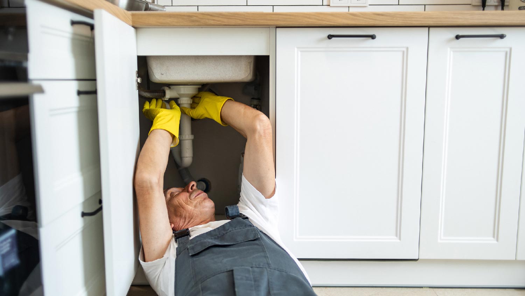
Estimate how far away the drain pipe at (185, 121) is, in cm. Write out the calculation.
Opposite edges: (189, 85), (180, 165)
Real size ≈ 33.2 cm
Size in the image = √((189 - 180)² + (165 - 85)²) = 81 px
Focal length ≈ 430 px
Depth = focal length · real size / size in the image = 430 · 33.2 / 81 = 176.2 cm
